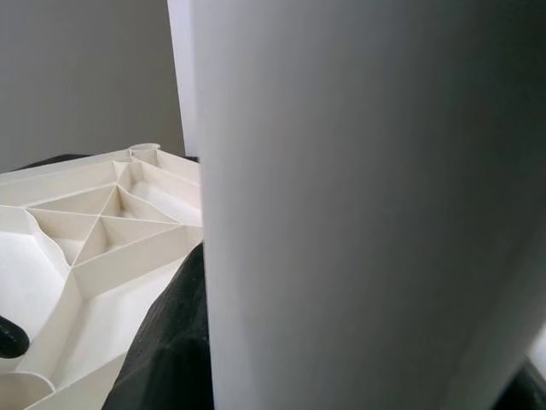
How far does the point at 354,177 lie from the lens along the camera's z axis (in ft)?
0.17

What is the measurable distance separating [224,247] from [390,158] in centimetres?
3.5

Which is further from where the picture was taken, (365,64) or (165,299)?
(165,299)

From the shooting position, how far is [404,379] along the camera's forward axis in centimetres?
6.1

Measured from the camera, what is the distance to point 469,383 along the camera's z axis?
0.07 m

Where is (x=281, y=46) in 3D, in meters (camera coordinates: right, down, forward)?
(0.001, -0.021, 0.047)

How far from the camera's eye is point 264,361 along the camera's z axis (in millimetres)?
63

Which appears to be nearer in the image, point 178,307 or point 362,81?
point 362,81

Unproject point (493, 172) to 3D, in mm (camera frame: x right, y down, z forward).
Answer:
(32, -4, 50)

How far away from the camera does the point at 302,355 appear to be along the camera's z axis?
61 millimetres

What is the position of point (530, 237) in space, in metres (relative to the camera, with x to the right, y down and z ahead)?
(0.041, 0.006, 0.054)

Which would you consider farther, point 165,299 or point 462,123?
point 165,299

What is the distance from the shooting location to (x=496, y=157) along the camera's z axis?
49 mm

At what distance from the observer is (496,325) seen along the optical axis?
62 mm

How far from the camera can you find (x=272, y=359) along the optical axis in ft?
0.20

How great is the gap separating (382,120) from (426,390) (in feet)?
0.17

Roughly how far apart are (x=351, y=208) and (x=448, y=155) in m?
0.02

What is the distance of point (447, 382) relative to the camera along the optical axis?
0.209ft
